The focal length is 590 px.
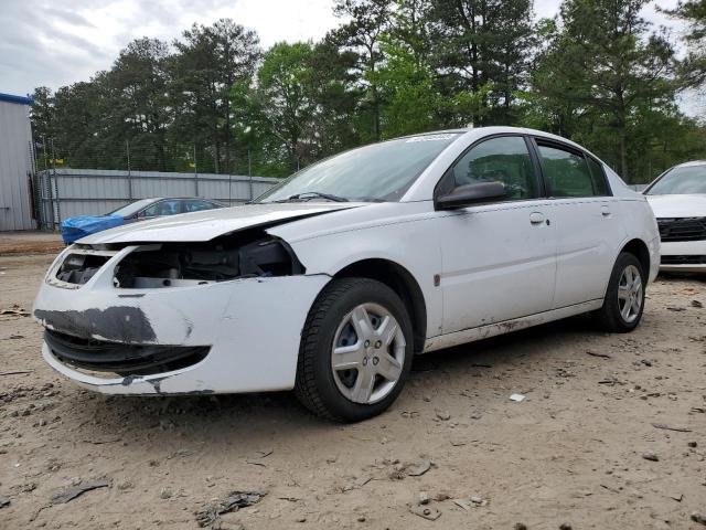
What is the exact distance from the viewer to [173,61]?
47062mm

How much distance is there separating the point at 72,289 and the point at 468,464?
1.97m

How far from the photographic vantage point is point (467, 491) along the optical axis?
2238 millimetres

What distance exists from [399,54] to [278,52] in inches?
951

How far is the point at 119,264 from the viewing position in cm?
271

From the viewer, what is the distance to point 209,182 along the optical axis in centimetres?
2475

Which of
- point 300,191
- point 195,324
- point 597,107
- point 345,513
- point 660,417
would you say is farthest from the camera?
point 597,107

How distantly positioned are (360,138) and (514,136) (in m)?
37.2

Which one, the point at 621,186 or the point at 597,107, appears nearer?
the point at 621,186

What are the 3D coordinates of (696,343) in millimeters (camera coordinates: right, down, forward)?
(2595, 596, 4426)

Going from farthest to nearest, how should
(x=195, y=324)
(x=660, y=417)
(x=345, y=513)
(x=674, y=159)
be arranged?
(x=674, y=159) → (x=660, y=417) → (x=195, y=324) → (x=345, y=513)

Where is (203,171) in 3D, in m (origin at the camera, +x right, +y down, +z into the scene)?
(-6.66, -4.15, 26.11)

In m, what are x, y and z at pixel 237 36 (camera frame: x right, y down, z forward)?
(-9.71, -19.18, 49.34)

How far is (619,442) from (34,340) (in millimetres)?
4253

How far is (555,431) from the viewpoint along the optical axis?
2803 mm

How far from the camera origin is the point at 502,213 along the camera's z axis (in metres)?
3.65

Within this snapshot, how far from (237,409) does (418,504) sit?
129 centimetres

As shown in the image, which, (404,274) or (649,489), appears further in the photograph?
(404,274)

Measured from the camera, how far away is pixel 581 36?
3450 cm

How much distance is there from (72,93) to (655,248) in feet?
202

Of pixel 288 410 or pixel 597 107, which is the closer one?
pixel 288 410

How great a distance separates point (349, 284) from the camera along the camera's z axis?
2848mm

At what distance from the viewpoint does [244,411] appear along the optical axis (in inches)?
122
